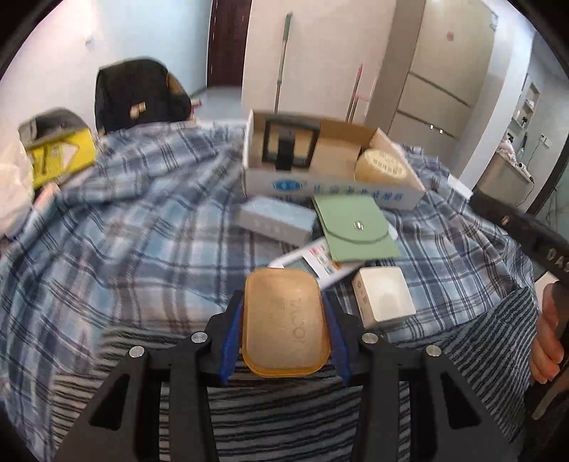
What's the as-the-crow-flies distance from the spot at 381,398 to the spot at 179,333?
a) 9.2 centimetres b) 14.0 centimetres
b)
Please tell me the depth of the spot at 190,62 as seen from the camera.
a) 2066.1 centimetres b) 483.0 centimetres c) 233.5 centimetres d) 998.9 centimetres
c)
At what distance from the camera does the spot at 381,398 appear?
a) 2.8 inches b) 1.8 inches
b)
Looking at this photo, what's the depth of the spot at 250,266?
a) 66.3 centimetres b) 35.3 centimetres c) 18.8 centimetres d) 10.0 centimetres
c)
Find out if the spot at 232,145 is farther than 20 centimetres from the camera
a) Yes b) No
a)
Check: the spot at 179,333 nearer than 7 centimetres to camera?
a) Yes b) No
b)
